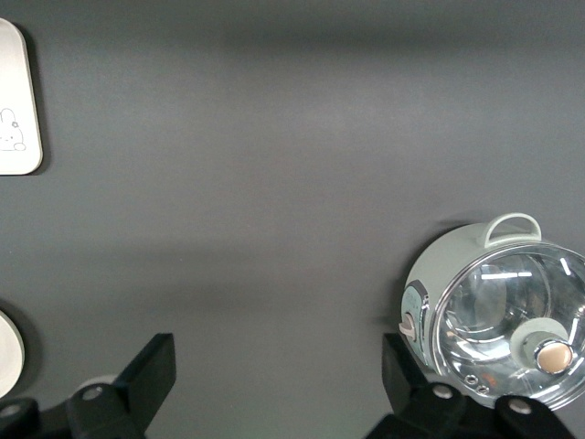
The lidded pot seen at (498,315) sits 21.5 inches from the camera.
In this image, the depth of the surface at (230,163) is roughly 21.4 inches.
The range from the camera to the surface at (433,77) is 20.4 inches.
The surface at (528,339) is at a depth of 16.4 inches.
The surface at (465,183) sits 21.5 inches from the camera.
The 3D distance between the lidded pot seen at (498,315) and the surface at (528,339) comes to 5.3 inches.
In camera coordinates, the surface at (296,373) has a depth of 24.1 inches.
